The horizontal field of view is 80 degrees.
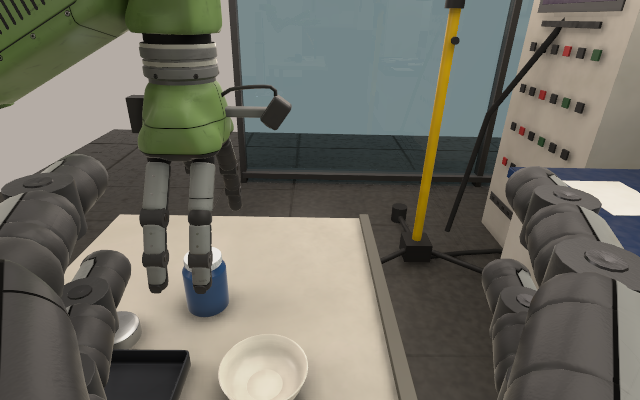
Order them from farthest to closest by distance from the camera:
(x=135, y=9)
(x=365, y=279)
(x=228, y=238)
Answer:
1. (x=228, y=238)
2. (x=365, y=279)
3. (x=135, y=9)

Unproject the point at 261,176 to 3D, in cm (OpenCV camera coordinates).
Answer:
(-51.9, -20.9, 337.7)

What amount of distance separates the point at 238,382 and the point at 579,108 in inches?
76.57

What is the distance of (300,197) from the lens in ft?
10.47

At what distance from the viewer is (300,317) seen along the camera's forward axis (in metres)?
0.82

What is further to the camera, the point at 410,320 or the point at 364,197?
the point at 364,197

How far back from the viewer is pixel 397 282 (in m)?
2.19

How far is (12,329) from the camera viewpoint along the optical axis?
53 mm

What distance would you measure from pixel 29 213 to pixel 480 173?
3.67 metres

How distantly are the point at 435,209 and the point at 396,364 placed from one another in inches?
98.02

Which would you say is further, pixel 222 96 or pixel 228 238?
pixel 228 238

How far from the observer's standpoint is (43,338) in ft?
0.18

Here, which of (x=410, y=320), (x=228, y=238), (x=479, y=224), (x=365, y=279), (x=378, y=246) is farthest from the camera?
(x=479, y=224)

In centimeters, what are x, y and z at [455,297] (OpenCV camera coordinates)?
(74.3, 53.4, 208.6)

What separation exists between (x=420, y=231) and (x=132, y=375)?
1.89 m

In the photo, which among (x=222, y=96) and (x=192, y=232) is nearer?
(x=192, y=232)

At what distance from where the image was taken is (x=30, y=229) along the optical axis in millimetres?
80

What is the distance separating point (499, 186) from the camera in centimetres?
261.0

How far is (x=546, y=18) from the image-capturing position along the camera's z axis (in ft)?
6.93

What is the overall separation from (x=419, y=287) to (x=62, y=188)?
7.249 ft

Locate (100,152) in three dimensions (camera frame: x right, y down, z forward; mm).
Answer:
(-2355, -510, 4083)

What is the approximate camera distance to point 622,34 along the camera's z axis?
5.211ft

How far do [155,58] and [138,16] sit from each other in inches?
1.23
